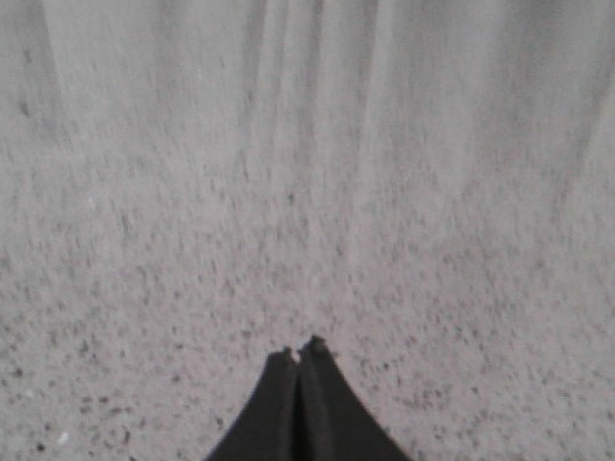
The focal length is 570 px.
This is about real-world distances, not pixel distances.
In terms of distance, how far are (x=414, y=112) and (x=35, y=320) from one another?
22.9 cm

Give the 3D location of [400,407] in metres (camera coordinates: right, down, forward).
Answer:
(0.027, 0.050, 0.164)

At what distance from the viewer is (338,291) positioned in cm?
20.2

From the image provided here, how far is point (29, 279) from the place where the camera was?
20.1 cm

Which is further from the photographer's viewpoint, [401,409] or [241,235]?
[241,235]

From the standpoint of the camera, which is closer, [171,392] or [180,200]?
[171,392]

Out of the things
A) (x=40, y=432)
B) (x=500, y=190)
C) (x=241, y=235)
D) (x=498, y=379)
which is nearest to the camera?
(x=40, y=432)

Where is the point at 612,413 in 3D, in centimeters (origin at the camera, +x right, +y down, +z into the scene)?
(8.7, 5.2, 16.6)

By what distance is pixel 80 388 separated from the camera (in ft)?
0.54

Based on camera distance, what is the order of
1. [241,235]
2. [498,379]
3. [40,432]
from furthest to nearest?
[241,235] → [498,379] → [40,432]

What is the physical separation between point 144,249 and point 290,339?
2.81 inches

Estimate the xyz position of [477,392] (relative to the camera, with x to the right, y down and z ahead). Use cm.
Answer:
(5.0, 4.7, 16.9)

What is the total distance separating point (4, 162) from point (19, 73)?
11.6 cm

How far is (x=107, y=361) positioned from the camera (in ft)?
0.57

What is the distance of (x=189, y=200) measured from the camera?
246 millimetres

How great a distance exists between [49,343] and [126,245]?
0.05m

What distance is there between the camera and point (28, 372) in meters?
0.17

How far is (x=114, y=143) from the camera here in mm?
283

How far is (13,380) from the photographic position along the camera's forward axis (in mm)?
165

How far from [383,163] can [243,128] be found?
0.08m

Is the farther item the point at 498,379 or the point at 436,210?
the point at 436,210

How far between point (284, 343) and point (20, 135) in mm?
190

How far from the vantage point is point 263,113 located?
12.60 inches
